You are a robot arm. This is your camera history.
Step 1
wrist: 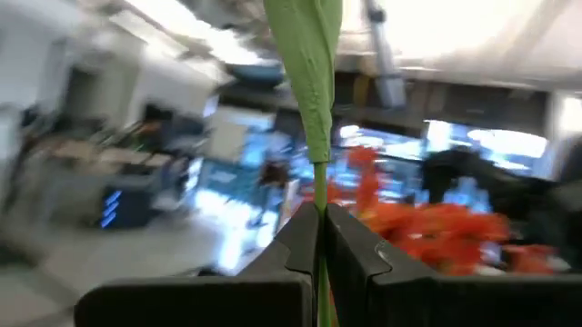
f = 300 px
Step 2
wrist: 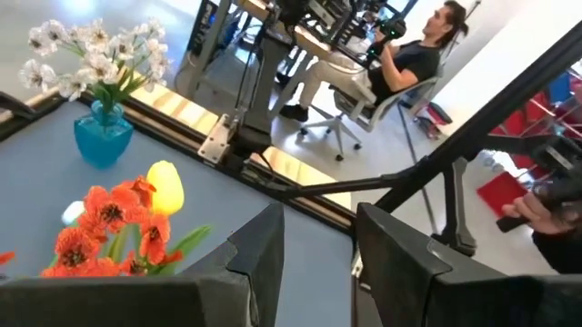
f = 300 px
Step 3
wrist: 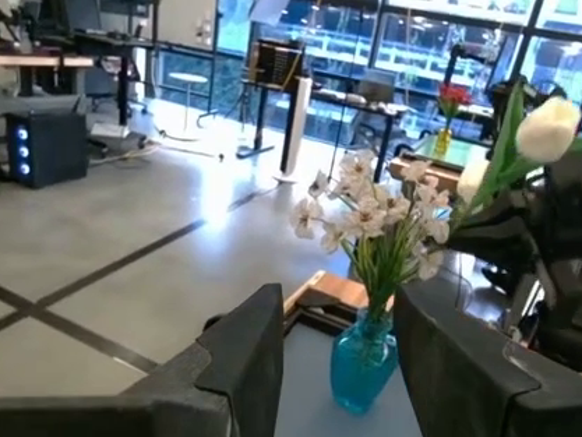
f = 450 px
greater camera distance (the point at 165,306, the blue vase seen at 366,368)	point at 165,306
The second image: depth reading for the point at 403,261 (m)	0.07
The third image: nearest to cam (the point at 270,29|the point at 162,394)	point at 162,394
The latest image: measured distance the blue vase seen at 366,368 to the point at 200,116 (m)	4.91
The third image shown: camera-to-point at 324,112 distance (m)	4.71
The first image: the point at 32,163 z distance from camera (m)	2.91
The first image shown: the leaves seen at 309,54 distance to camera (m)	0.10
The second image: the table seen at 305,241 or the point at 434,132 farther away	point at 434,132
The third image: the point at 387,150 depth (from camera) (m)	4.38
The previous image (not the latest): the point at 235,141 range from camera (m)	0.67
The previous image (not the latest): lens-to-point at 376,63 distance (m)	2.02
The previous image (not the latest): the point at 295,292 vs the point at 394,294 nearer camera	point at 394,294
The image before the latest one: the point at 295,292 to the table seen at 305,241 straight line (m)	0.13
